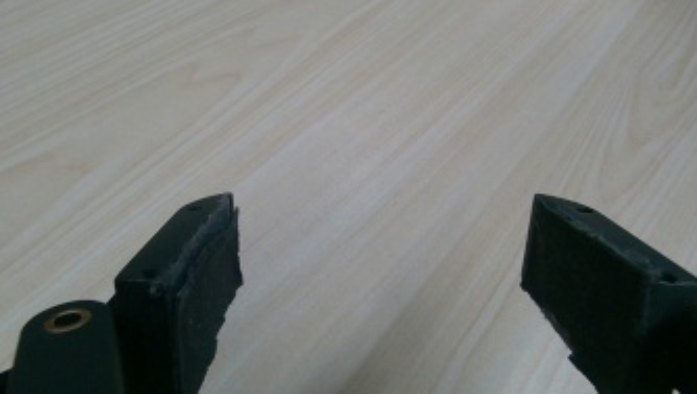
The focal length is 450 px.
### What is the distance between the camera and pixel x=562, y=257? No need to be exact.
Approximately 9 centimetres.

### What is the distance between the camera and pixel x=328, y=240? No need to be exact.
Approximately 18 centimetres.

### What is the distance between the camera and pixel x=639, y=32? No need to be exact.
Approximately 27 centimetres.

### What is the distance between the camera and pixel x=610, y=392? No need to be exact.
Approximately 8 centimetres.

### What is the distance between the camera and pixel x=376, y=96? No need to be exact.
Approximately 22 centimetres.

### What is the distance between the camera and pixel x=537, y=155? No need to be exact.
Approximately 21 centimetres.

